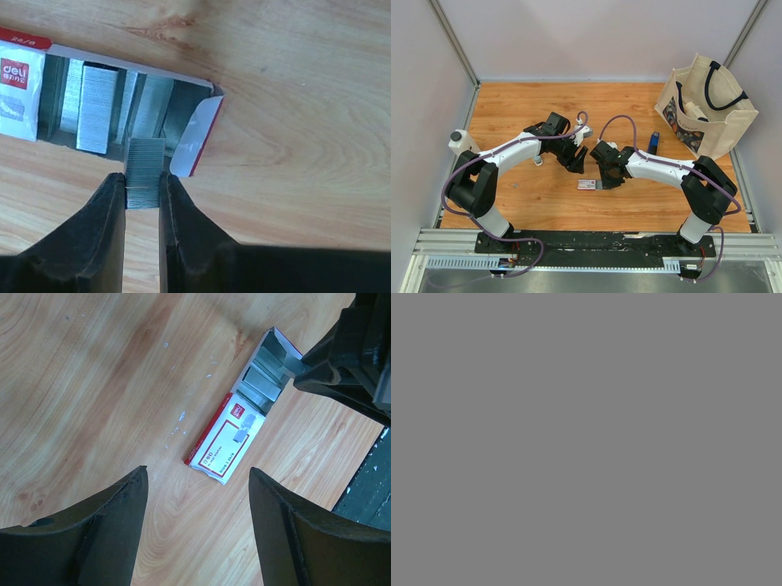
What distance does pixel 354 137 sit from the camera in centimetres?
16.1

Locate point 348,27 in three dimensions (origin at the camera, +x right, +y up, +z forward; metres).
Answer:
(0.049, 0.039, 0.137)

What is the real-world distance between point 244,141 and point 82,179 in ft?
0.233

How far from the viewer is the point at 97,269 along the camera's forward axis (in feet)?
0.215

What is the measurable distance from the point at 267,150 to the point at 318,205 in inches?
1.44

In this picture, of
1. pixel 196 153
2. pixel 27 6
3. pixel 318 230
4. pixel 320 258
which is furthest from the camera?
pixel 318 230

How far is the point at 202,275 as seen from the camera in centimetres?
4.2

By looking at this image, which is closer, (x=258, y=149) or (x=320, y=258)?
(x=320, y=258)

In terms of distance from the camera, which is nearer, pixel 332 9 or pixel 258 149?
pixel 332 9

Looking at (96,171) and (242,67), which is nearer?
(242,67)

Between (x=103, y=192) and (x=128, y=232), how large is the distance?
0.255ft

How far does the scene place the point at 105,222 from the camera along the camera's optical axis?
0.095 metres

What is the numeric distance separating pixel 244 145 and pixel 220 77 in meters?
0.031

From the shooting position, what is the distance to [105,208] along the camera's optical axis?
10.4 centimetres

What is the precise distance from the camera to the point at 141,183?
135 mm

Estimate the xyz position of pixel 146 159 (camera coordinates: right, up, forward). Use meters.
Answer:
(-0.017, -0.004, 0.133)

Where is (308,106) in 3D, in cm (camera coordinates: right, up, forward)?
(4.0, 1.5, 15.3)

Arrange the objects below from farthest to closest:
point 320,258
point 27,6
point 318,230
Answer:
1. point 318,230
2. point 27,6
3. point 320,258

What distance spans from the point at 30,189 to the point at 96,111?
0.061m

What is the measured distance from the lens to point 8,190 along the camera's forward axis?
17.7 cm

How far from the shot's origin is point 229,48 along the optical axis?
0.460 feet

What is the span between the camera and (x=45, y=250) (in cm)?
7.6
